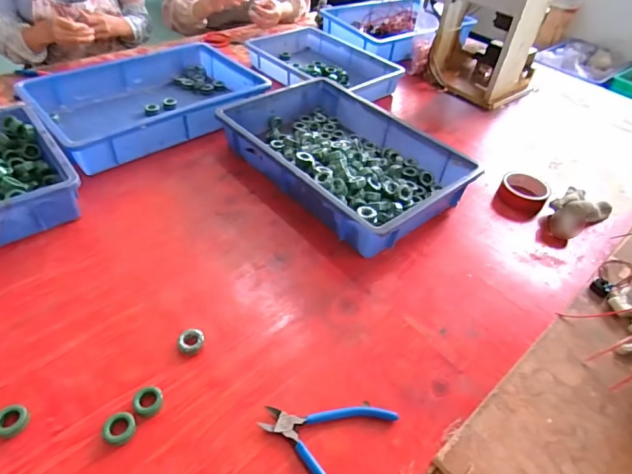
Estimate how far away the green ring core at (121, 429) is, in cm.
43.2
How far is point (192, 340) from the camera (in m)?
0.504
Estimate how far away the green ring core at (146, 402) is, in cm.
45.3
